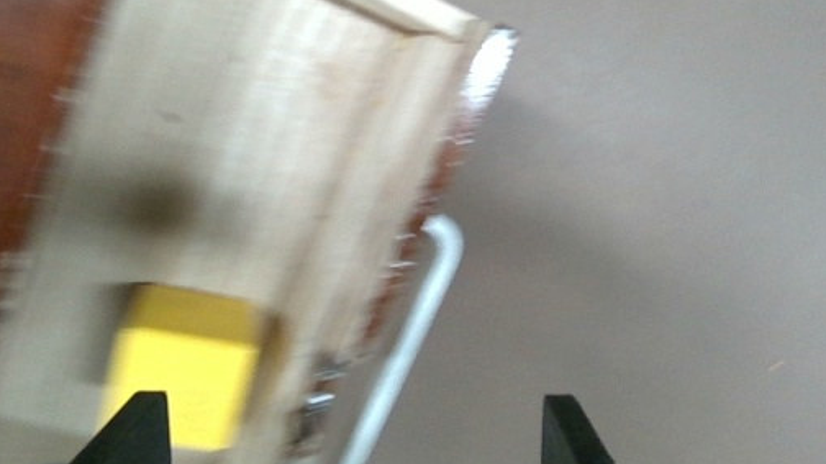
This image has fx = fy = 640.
Q: in the gripper's frame, how should the end effector translate to align with the light-wood drawer at (245, 181)?
(A) right: 5.9 centimeters; up: 5.4 centimeters
(B) left: 5.9 centimeters; up: 5.4 centimeters
(C) left: 5.9 centimeters; down: 5.4 centimeters
(D) right: 5.9 centimeters; down: 5.4 centimeters
B
Tell me the gap between the fingertips and the yellow block at (186, 384).
(A) 5.0 centimeters
(B) 20.4 centimeters
(C) 7.9 centimeters
(D) 12.7 centimeters
D
In this picture, the handle at (399, 379) is left of the gripper or right?
(A) right
(B) left
A
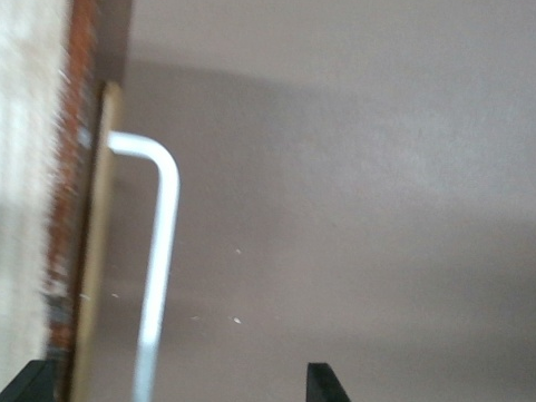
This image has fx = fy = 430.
Q: in the gripper's frame, how should the end effector translate to align with the handle at (156, 285)?
(A) left: 1.3 centimeters; up: 2.9 centimeters
(B) left: 1.3 centimeters; down: 2.9 centimeters
A
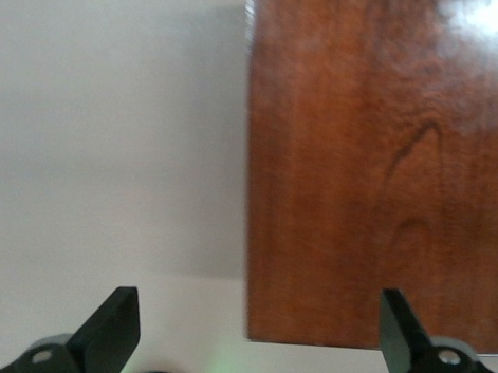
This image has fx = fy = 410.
Q: in the gripper's frame, how should the end effector translate to align with the box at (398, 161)?
(A) left: 10.8 centimeters; down: 4.0 centimeters
(B) left: 10.8 centimeters; up: 4.0 centimeters
(C) right: 10.8 centimeters; up: 4.0 centimeters
(D) right: 10.8 centimeters; down: 4.0 centimeters
C
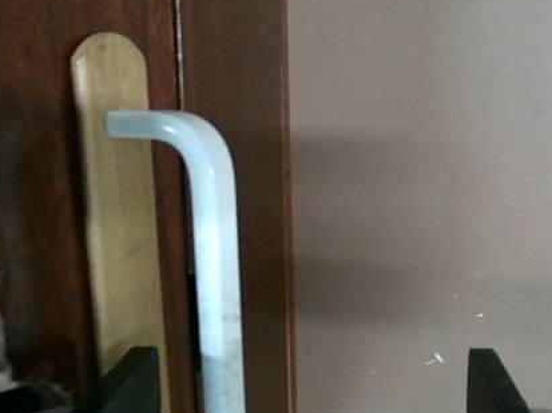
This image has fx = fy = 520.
Q: in the gripper's frame, how should the end effector translate to align with the shut drawer at (36, 187)?
(A) right: 6.3 centimeters; down: 6.4 centimeters
(B) left: 6.3 centimeters; down: 6.4 centimeters
(C) right: 6.3 centimeters; up: 6.4 centimeters
(D) left: 6.3 centimeters; up: 6.4 centimeters
D
